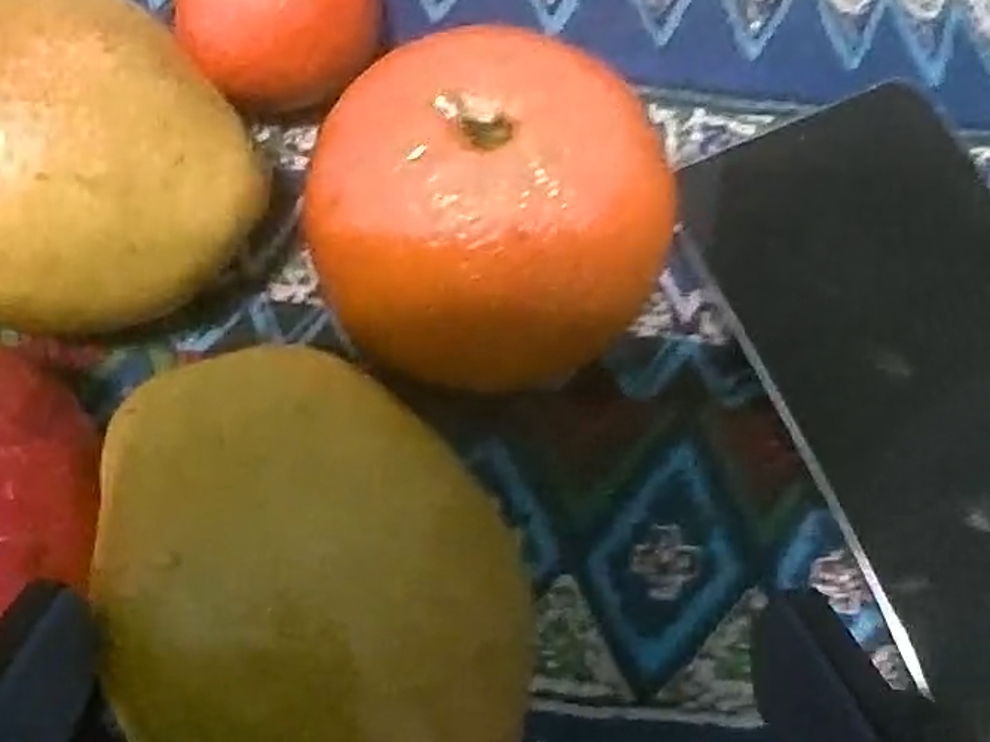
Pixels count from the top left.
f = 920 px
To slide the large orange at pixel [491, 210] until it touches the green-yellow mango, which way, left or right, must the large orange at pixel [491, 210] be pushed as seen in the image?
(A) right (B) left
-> B
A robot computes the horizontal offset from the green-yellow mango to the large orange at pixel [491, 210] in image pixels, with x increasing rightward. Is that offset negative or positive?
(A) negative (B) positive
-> B
